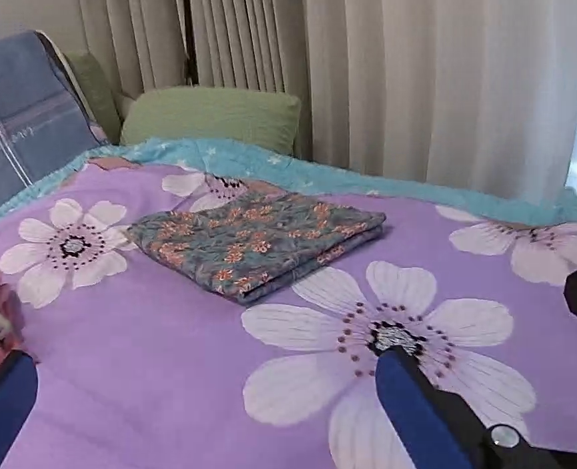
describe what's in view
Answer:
A folded dark grey cloth with small orange-pink flowers lies on a purple cover printed with big white flowers. Behind it are a cushion, a light blue edge and pale curtains, with blue and reddish fabric at the left. Dark gripper parts show along the bottom edge.
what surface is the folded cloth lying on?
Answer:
a purple cover with large white flowers
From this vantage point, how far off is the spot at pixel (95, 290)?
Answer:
Roughly 42.9 cm
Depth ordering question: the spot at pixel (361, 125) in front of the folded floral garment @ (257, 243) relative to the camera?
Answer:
No
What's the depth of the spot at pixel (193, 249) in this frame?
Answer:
Roughly 46.0 cm
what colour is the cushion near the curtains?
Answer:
The cushion is green.
